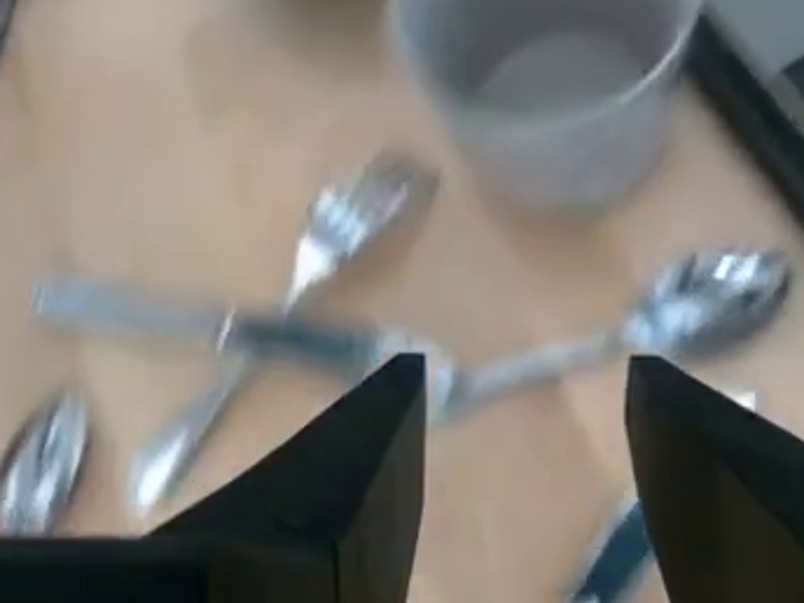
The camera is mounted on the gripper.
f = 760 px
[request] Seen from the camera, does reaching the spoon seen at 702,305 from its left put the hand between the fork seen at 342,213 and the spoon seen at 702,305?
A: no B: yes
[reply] B
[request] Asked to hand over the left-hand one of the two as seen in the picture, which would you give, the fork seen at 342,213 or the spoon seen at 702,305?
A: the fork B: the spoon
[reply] A
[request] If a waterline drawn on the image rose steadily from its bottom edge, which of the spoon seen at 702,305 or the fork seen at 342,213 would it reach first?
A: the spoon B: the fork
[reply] A
